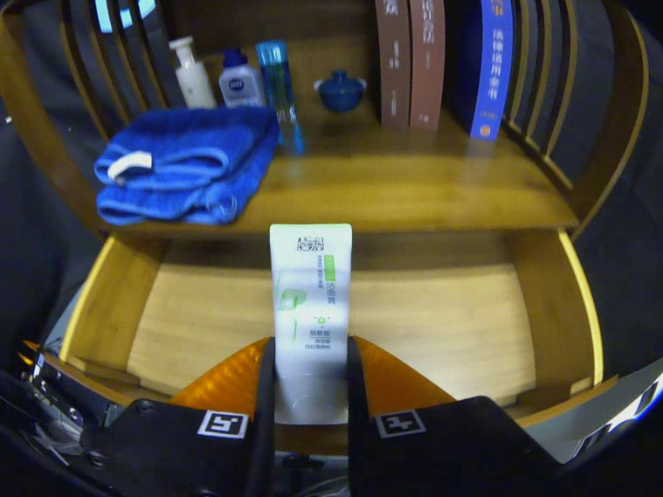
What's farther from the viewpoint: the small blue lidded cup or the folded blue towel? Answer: small blue lidded cup
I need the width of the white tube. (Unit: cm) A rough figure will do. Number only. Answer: 4
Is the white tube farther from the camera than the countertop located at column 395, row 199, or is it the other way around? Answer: countertop
